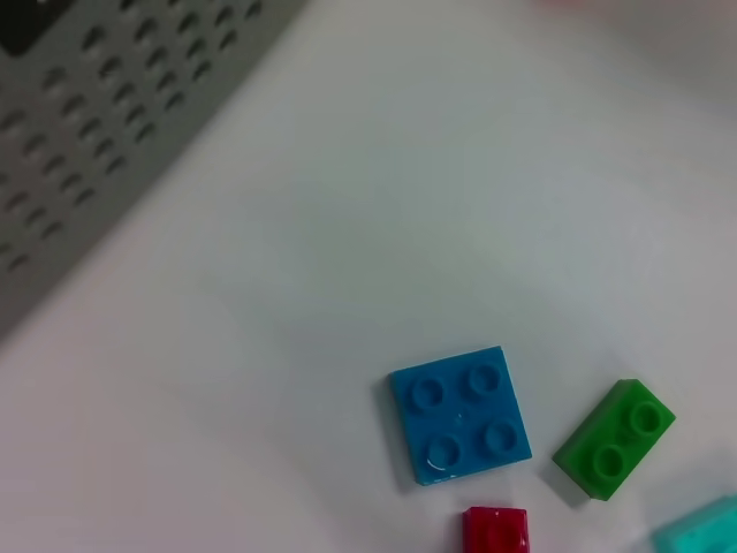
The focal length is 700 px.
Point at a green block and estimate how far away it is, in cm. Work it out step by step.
Pixel: (613, 438)
Edge pixels: (577, 482), (652, 394)
Apparent size = √((652 − 577)² + (482 − 394)²) = 116 px
True size ≈ 3.2 cm
Depth = focal length × true size / apparent size = 700 × 3.2 / 116 = 19.3 cm
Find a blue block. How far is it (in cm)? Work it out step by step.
Pixel: (461, 416)
Edge pixels: (443, 358), (475, 474)
Apparent size = √((475 − 443)² + (474 − 358)²) = 120 px
True size ≈ 3.1 cm
Depth = focal length × true size / apparent size = 700 × 3.1 / 120 = 18.1 cm
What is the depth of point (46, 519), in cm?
18.2
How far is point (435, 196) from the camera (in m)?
0.207
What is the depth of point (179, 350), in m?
0.192
